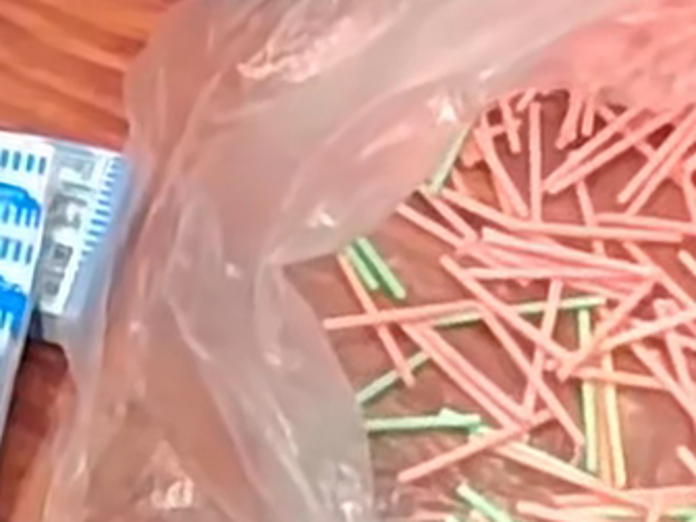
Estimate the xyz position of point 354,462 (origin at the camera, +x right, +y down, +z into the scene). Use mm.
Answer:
(2, 57, 433)

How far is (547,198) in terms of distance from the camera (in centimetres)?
56.0

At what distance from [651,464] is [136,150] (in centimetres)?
19.6

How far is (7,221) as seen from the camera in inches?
19.75

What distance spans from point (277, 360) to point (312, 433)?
2.4cm

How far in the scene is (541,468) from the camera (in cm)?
49.7

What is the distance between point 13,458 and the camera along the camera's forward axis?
493 millimetres

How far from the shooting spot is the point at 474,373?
51.5 centimetres

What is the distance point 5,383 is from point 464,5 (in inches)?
7.35

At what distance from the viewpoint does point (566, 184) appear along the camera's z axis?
1.850 ft

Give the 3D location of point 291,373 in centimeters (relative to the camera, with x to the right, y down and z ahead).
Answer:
(-1.6, 3.2, 43.3)

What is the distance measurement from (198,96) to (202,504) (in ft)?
0.439

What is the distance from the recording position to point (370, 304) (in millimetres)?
532

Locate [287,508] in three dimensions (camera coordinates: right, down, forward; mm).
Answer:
(-18, 72, 440)

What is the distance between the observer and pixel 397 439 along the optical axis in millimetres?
504

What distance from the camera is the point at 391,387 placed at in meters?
0.514

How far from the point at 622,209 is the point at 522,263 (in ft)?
0.150
